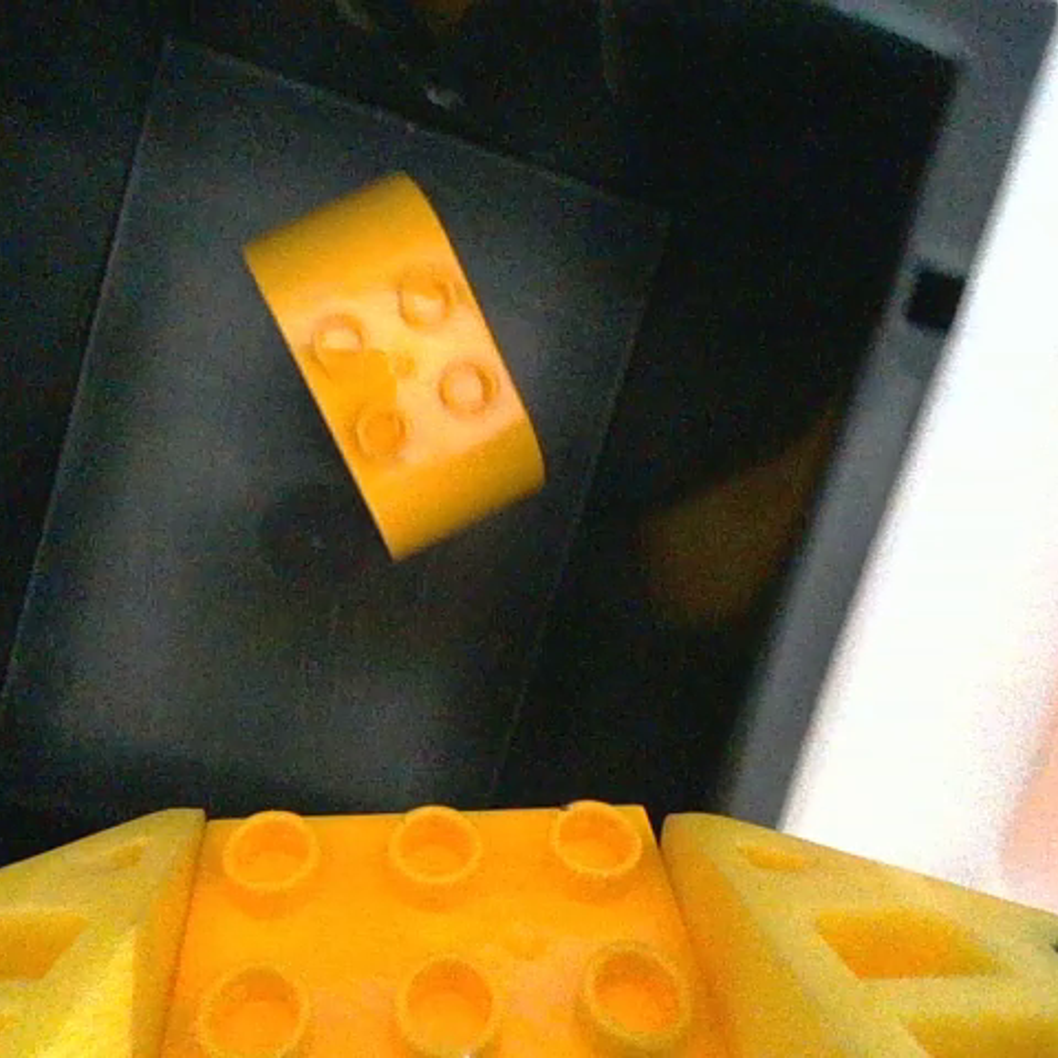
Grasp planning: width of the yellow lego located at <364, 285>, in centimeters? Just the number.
3.0

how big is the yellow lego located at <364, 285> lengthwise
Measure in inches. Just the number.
2.3

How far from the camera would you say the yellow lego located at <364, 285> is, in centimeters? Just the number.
13.8

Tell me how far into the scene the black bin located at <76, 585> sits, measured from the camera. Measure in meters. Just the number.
0.162

